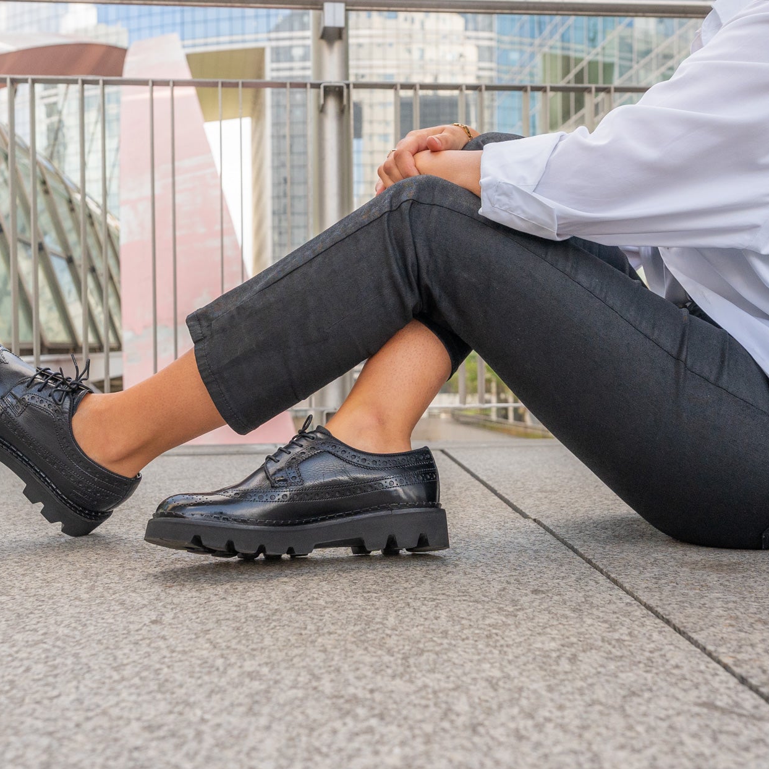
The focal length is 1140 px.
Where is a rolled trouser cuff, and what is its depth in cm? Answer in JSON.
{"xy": [211, 378], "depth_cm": 110.2}
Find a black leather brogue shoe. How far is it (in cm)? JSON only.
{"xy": [312, 505], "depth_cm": 108.2}
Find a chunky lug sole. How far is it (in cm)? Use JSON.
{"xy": [305, 536], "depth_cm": 108.5}
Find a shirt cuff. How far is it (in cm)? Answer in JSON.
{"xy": [517, 184], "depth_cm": 105.2}
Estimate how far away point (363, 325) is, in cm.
108.6
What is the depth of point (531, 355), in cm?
107.4
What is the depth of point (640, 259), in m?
1.297
